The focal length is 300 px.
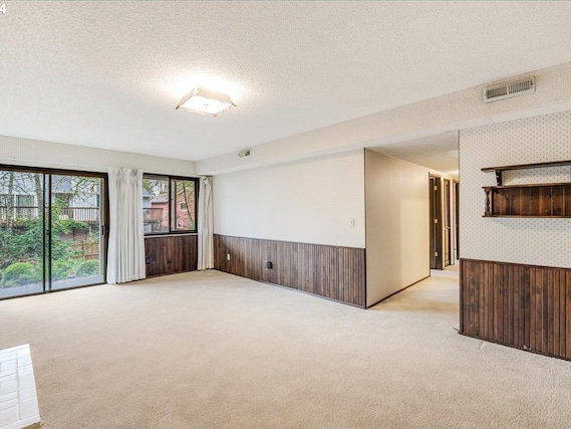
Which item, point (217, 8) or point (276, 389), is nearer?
point (217, 8)

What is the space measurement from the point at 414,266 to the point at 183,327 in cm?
416

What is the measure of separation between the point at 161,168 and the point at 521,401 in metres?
6.57

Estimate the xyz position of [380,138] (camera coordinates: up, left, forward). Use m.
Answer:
(0.93, -1.15, 3.68)

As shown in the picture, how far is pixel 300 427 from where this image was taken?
1.89 m

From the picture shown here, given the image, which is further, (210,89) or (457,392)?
(210,89)

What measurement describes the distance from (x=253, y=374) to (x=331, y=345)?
3.03 feet

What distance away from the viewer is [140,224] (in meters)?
6.06

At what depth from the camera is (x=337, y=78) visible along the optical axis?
2.74 metres

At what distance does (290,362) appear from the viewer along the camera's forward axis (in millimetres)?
2716

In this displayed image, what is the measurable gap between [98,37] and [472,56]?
277 cm

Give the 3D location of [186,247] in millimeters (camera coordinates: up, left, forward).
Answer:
(-767, 2307, 6949)

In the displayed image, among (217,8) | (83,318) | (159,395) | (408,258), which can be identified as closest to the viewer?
(217,8)

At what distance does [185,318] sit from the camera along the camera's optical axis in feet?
12.6

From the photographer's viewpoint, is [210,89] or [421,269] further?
[421,269]

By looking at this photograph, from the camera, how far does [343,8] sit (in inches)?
70.6

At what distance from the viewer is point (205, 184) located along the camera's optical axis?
7.11 m

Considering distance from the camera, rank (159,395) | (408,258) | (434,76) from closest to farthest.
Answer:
(159,395), (434,76), (408,258)

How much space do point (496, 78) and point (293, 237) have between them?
3.46 metres

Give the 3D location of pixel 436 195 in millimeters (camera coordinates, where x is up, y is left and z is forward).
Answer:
(438, -3455, 6981)

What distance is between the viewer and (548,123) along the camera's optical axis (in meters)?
2.81

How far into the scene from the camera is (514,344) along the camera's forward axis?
9.86ft

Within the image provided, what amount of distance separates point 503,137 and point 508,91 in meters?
0.51
